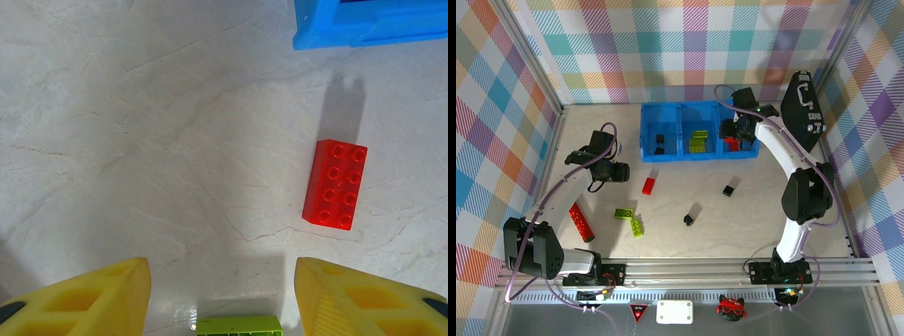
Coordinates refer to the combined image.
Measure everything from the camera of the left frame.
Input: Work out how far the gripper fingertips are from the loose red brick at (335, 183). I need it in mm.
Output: 137
